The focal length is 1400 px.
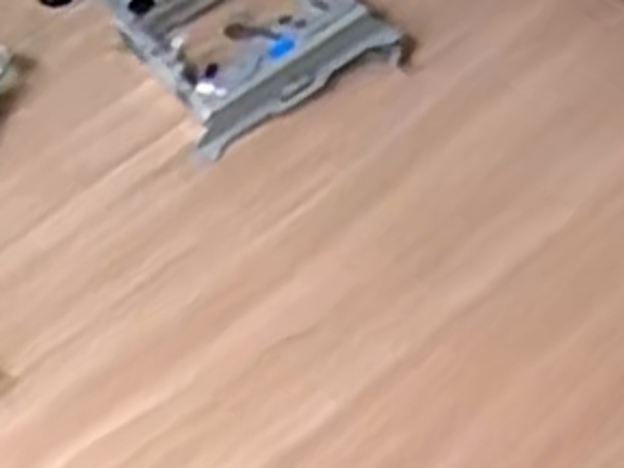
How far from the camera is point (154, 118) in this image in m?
1.006

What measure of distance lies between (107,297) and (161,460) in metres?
0.131

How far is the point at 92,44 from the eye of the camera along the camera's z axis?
1.046m

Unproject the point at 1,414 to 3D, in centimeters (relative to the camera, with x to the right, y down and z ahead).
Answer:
(-19.0, 11.0, 83.9)

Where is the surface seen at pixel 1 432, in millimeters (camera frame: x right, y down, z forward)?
(-188, 120, 830)

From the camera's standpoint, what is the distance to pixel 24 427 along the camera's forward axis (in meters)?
0.832

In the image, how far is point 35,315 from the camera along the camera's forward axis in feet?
2.991

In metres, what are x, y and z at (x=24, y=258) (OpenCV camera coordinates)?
(-0.196, 0.017, 0.944)

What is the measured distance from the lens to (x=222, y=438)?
83.9 centimetres

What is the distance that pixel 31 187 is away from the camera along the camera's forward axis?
38.68 inches

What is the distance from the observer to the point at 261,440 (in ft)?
2.757

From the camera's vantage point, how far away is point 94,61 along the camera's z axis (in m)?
1.040

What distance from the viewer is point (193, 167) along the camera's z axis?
97.9 cm
